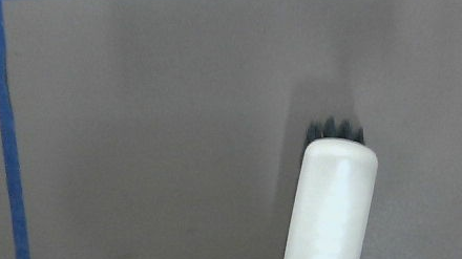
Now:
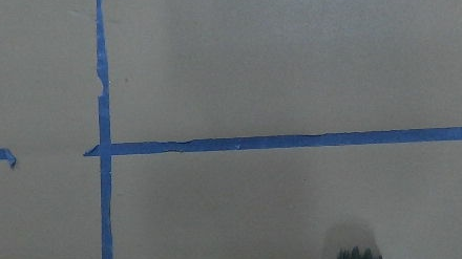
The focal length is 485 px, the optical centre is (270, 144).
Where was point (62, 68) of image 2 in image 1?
out of view
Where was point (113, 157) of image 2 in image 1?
[4, 2]
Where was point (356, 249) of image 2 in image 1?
[331, 120]
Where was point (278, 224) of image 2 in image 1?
[231, 91]
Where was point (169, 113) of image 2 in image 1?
out of view
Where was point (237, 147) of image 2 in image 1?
out of view
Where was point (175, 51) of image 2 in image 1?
out of view
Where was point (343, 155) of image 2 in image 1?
out of view
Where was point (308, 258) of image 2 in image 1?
[269, 133]
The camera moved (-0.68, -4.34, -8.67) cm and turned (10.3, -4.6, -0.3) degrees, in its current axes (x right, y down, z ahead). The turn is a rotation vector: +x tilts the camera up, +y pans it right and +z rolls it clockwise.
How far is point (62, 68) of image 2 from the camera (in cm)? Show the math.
Match in image 1: out of view, so can't triangulate
Estimated depth ≈ 41.3 cm
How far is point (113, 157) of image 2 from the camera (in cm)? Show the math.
Match in image 1: (4, 2)
Lens distortion: small
Without the rotation = (4, 2) rotated by (-10.3, 4.6, 0.3) degrees = (61, 95)
Parallax in y = 95 - 157 = -62 px
Pixels from centre = 95 - 144 = -49 px
Depth = (focal length · move down - pixels from centre · move ahead) / parallax = (485 · (-4.34) - (-49) · (-8.67)) / (-62) = (-2104.9 - 424.83) / (-62) = -2529.73 / (-62) = 40.8 cm
